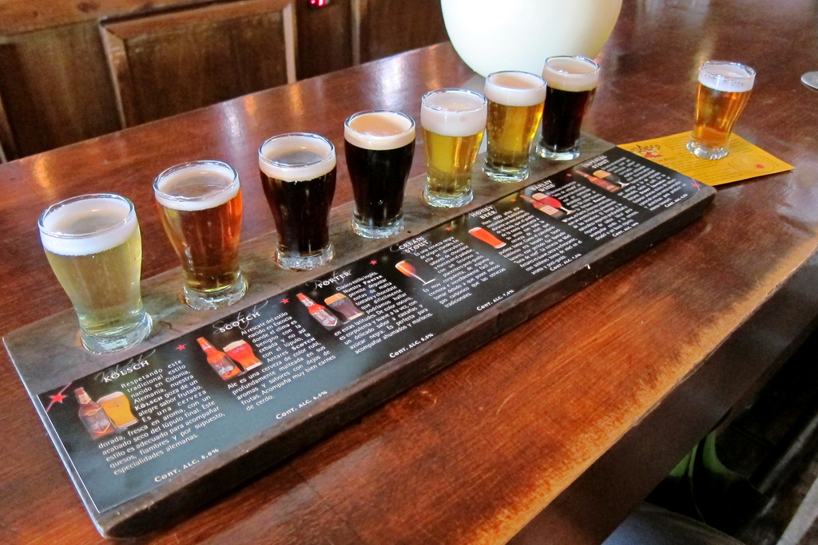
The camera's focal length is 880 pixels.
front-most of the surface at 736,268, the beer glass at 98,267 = beer glass at 98,267
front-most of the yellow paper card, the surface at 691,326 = surface at 691,326
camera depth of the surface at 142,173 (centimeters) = 76
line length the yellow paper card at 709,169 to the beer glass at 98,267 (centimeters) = 52
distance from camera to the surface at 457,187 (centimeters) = 68
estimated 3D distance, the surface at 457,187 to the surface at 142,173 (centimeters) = 28
